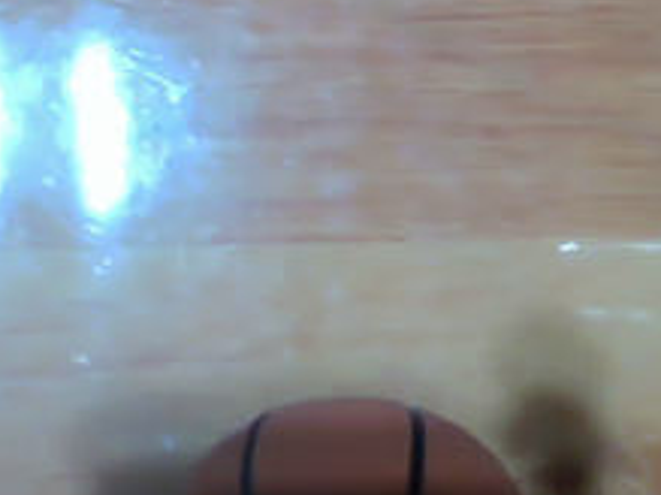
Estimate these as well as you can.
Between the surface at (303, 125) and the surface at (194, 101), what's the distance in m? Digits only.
0.03
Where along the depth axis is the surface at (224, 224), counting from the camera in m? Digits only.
0.39
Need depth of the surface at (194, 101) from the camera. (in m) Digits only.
0.39
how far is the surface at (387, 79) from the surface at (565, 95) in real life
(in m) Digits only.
0.05
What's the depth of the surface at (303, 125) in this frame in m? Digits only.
0.40
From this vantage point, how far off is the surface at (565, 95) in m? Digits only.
0.41
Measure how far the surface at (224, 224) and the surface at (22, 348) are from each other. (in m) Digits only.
0.07
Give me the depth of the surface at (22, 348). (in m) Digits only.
0.38
